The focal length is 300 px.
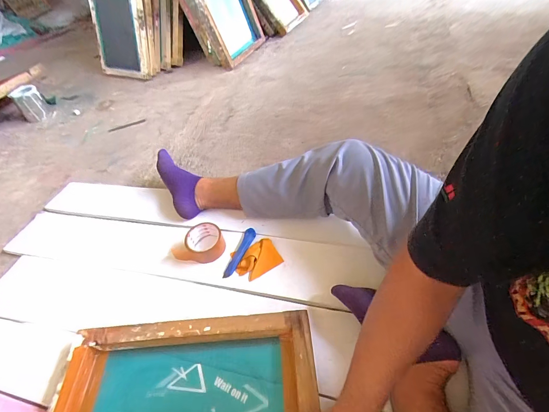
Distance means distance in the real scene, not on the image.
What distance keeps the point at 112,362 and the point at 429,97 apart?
1.180 meters

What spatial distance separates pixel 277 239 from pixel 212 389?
338 millimetres

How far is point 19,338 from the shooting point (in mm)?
644

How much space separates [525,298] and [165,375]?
1.873 ft

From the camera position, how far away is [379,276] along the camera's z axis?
2.137ft

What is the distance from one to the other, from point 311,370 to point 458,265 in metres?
0.325

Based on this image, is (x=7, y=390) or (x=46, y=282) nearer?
(x=7, y=390)

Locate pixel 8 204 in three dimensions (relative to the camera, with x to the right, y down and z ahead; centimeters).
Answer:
(-85.5, -0.5, 96.3)

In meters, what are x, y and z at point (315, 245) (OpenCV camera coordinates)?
(0.098, 0.094, 0.708)

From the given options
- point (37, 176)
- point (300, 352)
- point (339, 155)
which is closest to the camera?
point (300, 352)

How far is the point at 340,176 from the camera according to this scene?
0.615 m

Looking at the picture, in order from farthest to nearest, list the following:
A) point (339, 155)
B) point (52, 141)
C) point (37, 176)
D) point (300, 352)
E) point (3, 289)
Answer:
point (52, 141)
point (37, 176)
point (3, 289)
point (339, 155)
point (300, 352)

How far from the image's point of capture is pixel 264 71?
1.437 m

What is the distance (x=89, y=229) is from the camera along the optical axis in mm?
817

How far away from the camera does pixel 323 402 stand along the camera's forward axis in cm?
50.0

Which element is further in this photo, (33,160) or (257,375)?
(33,160)

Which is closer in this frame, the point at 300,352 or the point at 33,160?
the point at 300,352

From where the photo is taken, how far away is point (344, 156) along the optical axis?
1.989 ft

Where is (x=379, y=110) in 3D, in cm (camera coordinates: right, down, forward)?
(38.0, -34.6, 107.4)

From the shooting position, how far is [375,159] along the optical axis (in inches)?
23.68

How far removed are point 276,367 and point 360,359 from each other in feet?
0.700

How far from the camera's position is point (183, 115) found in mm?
1216

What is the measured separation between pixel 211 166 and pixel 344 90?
0.658m
